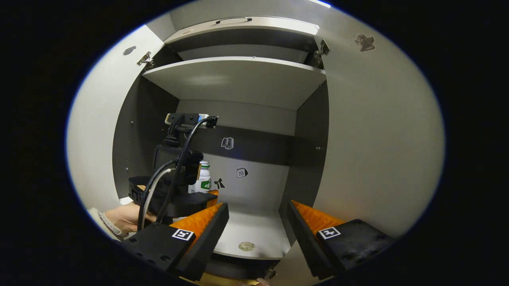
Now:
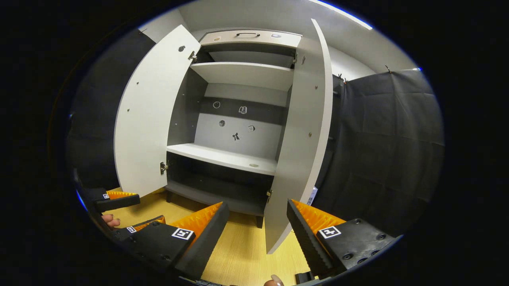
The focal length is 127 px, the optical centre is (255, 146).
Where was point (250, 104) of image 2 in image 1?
[239, 134]
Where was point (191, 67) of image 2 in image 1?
[144, 77]
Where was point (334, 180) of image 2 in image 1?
hidden
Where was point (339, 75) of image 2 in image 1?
hidden
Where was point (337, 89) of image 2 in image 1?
hidden
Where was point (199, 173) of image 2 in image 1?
hidden
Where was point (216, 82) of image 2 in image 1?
[188, 97]
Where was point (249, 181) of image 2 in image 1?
hidden
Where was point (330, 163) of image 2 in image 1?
hidden
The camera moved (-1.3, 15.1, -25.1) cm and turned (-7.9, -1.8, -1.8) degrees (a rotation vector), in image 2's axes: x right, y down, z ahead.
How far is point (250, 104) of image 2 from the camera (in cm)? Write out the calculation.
Same point in image 1: (239, 134)
Lens distortion: too large to triangulate
Depth by eye ≈ 66.0 cm
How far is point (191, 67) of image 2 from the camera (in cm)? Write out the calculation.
Same point in image 1: (144, 77)
Lens distortion: too large to triangulate
Depth by eye ≈ 44.5 cm
